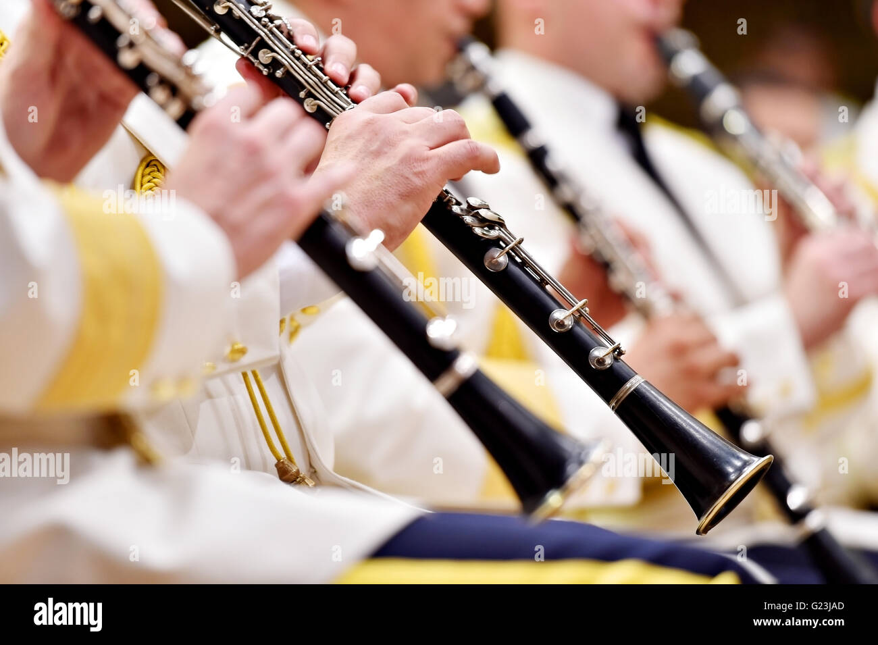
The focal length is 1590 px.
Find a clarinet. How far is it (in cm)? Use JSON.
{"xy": [742, 129], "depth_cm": 173.7}
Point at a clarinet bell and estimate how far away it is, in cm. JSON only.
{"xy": [693, 455], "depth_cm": 102.6}
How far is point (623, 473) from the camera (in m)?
1.421
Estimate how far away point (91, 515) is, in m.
0.814
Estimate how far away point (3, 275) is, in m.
0.770
